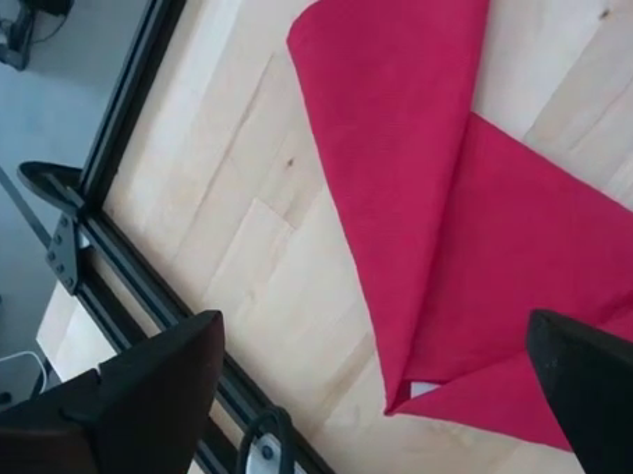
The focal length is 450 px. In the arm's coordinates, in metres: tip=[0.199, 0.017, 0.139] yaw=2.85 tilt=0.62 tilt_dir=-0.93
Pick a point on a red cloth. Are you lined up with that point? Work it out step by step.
Red cloth: pixel (488, 239)
Where the gripper would land, going straight down: (499, 292)
Offset right in the picture ≈ -0.005 m
Offset up in the picture ≈ 0.029 m
Picture right, in the arm's axes = (cos(yaw), sin(yaw)) = (cos(2.85), sin(2.85)) = (-0.958, 0.287)
Picture up, in the arm's axes = (-sin(yaw), cos(yaw)) = (-0.287, -0.958)
Move = offset right × picture right + offset up × picture up = -0.005 × (-0.958, 0.287) + 0.029 × (-0.287, -0.958) = (-0.004, -0.029) m
Goal = tip + move = (0.199, 0.017) + (-0.004, -0.029) = (0.195, -0.012) m
Distance to move = √((-0.004)² + (-0.029)²) = 0.029 m
Lined up (within 0.02 m)? 0.029 ≥ 0.02, so no
